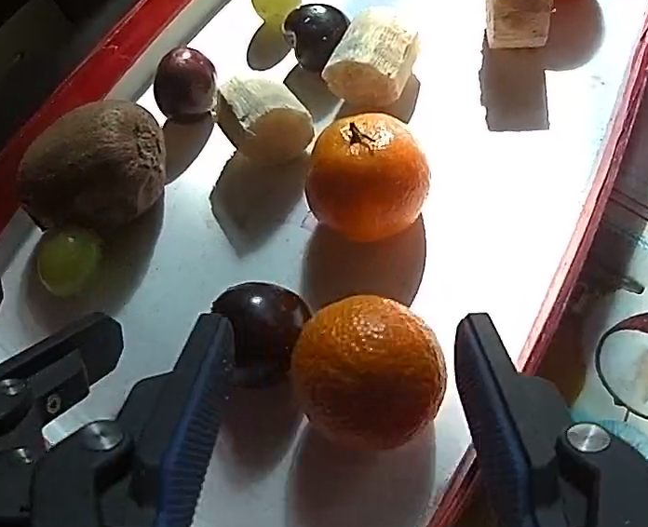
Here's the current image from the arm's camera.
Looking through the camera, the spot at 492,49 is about 8 in away.
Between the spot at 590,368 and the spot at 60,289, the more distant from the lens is the spot at 60,289.
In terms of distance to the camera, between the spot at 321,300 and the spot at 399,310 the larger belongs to the spot at 321,300.
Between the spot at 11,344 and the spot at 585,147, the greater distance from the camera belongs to the spot at 11,344.
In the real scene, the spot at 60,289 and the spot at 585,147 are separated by 7 in, point to point.
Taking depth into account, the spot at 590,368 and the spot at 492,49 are 5 in apart.
